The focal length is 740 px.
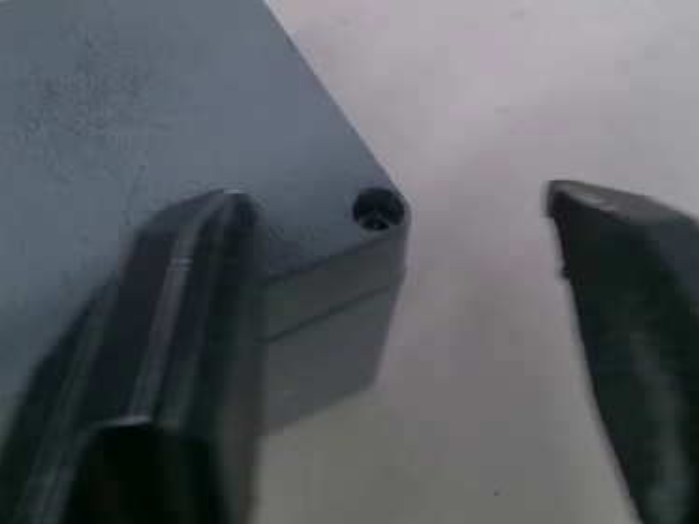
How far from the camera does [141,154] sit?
111mm

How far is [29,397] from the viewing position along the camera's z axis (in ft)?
0.208

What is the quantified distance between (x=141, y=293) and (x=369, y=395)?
7.1cm

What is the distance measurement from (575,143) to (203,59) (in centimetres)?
10.1

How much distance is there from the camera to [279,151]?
0.111 meters

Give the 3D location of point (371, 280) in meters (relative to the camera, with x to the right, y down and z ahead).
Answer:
(0.003, 0.003, 0.112)

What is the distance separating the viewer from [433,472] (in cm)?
12.8

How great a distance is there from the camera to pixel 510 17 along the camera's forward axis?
20.8 cm

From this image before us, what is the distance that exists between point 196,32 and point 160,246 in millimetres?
54

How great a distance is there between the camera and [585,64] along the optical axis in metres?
0.198

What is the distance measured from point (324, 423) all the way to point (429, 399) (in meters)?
0.019

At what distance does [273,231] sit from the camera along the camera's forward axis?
10.4 centimetres

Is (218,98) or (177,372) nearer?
(177,372)

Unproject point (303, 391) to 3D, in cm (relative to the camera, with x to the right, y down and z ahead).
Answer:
(-0.8, 2.2, 12.9)

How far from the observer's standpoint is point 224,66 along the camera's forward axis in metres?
0.120

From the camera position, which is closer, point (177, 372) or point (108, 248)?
point (177, 372)

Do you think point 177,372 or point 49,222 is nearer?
point 177,372

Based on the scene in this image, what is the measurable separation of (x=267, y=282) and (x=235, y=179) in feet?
0.059

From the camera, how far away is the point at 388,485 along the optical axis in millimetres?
128

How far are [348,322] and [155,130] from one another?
0.043 m

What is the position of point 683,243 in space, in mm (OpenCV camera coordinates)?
(34, -2, 76)
